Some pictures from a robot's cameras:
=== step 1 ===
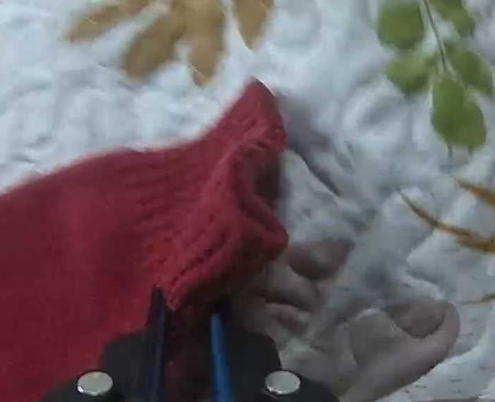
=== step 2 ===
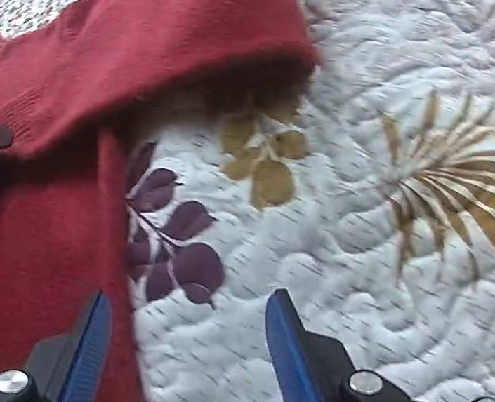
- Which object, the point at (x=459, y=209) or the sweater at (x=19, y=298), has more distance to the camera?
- The sweater at (x=19, y=298)
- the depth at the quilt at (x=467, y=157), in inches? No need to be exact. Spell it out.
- Six inches
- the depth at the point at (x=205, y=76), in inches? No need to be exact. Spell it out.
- Eight inches
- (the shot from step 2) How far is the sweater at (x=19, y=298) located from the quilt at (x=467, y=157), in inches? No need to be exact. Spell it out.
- Nine inches
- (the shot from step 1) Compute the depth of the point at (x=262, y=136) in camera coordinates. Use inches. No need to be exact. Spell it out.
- Five inches
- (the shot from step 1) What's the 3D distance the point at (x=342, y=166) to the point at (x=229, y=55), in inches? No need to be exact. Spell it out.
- Two inches
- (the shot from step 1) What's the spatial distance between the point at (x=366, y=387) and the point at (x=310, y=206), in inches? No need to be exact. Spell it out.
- Two inches
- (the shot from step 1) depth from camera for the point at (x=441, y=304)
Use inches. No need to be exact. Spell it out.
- Four inches
